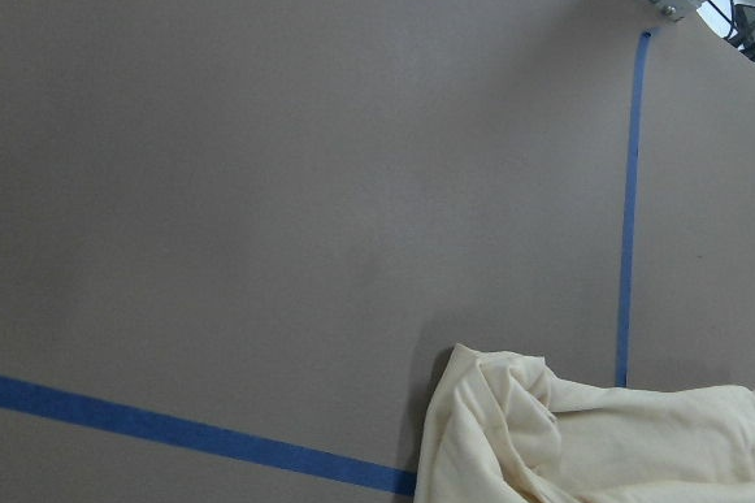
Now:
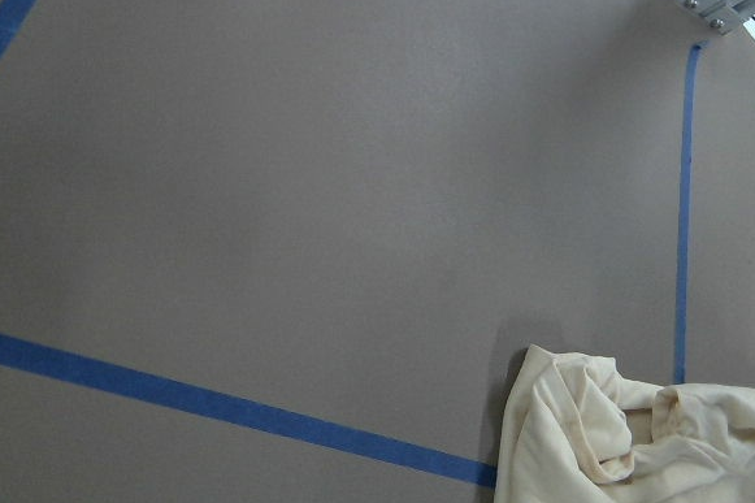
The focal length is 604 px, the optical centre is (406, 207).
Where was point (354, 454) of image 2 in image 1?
[253, 464]
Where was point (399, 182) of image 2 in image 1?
[314, 173]
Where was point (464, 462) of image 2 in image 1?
[381, 469]
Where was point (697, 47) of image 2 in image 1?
[647, 34]
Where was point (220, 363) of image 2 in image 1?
[100, 368]
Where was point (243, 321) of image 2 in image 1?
[129, 323]
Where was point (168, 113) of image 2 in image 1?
[48, 98]
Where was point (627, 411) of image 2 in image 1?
[558, 413]
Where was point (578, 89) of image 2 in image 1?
[518, 76]
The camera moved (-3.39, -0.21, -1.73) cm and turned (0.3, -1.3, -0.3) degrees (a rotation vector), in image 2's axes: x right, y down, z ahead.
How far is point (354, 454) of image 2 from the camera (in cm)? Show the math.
Match in image 1: (253, 464)
Lens distortion: small
With the camera's turn undone = (253, 464) rotated by (-0.3, 1.3, 0.3) degrees = (266, 466)
Disparity in x = 266 − 354 = -88 px
Pixels from centre = 266 − 406 = -140 px
Depth = (focal length × move right − pixels from centre × move ahead) ÷ disparity = (604 × (-3.39) − (-140) × (-1.73)) ÷ (-88) = (-2047.56 − 242.2) ÷ (-88) = -2289.76 ÷ (-88) = 26.0 cm
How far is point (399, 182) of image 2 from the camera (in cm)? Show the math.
Match in image 1: (314, 173)
Lens distortion: small
With the camera's turn undone = (314, 173) rotated by (-0.3, 1.3, 0.3) degrees = (328, 176)
Disparity in x = 328 − 399 = -71 px
Pixels from centre = 328 − 406 = -78 px
Depth = (focal length × move right − pixels from centre × move ahead) ÷ disparity = (604 × (-3.39) − (-78) × (-1.73)) ÷ (-71) = (-2047.56 − 134.94) ÷ (-71) = -2182.5 ÷ (-71) = 30.7 cm
